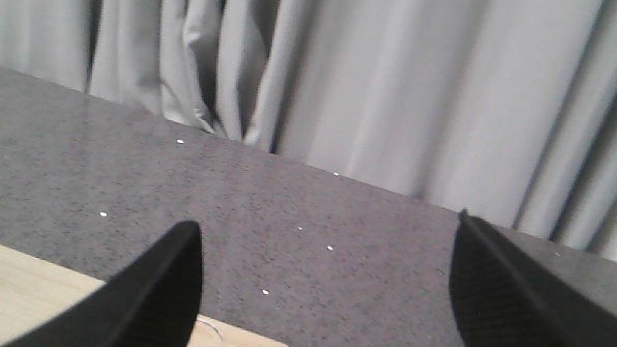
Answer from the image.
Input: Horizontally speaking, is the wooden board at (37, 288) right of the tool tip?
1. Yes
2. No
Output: 2.
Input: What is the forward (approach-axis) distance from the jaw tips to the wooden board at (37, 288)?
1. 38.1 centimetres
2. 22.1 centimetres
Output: 2.
